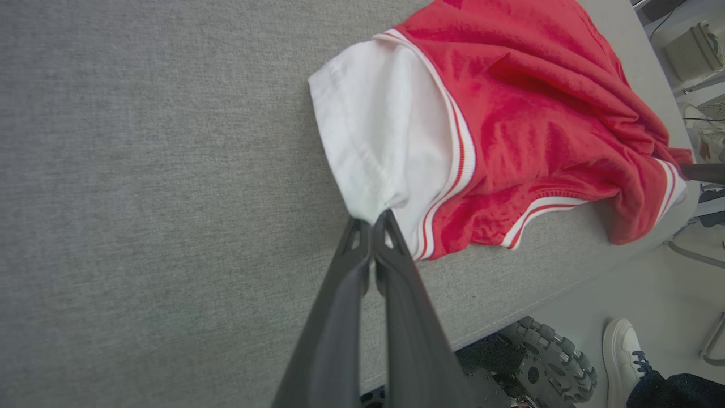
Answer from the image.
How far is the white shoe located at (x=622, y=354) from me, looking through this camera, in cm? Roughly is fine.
about 70 cm
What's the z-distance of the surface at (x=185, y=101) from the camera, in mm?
about 130 mm
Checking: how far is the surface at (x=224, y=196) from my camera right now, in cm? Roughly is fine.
about 13 cm
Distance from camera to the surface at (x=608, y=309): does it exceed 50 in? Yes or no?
no
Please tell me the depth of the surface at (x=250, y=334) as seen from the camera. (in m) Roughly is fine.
about 0.13 m
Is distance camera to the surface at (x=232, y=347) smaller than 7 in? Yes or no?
yes
